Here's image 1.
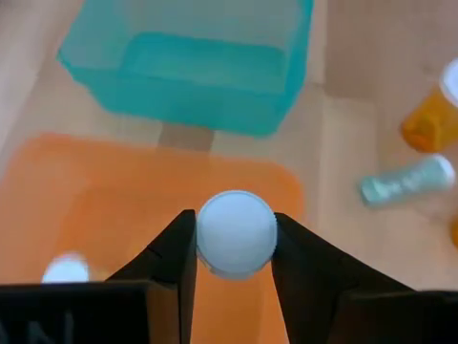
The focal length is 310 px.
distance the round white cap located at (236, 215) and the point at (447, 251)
Approximately 21.5 cm
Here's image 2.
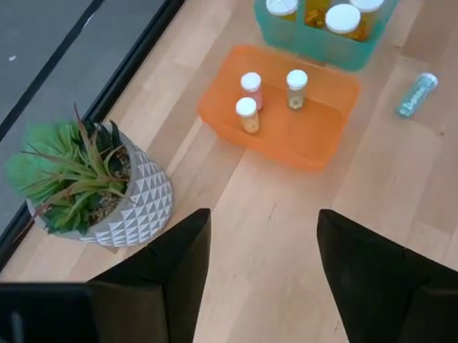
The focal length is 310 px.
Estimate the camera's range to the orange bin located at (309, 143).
Approximately 43.8 cm
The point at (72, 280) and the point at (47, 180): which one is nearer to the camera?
The point at (47, 180)
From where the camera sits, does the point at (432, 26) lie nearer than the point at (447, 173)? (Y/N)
N
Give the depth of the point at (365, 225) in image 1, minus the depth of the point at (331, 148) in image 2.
-18.3 cm
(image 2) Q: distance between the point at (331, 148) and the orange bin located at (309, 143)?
Approximately 3.1 cm
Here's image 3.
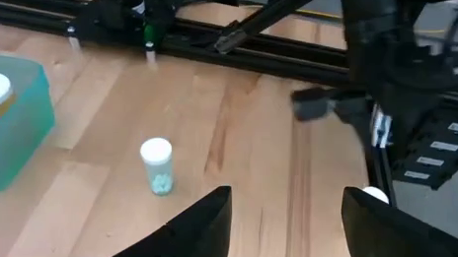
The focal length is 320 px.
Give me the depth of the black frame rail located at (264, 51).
Approximately 50.1 cm
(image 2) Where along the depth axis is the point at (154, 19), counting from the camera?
Approximately 55.1 cm
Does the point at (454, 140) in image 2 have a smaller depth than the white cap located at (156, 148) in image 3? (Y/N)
N
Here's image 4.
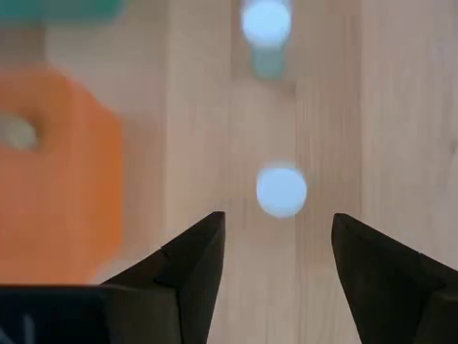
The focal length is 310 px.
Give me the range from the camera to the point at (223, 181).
Approximately 21.9 cm
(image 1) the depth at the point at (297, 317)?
Approximately 7.8 cm
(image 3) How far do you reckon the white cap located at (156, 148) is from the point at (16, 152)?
Approximately 14.3 cm
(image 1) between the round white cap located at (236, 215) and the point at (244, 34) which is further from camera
The point at (244, 34)
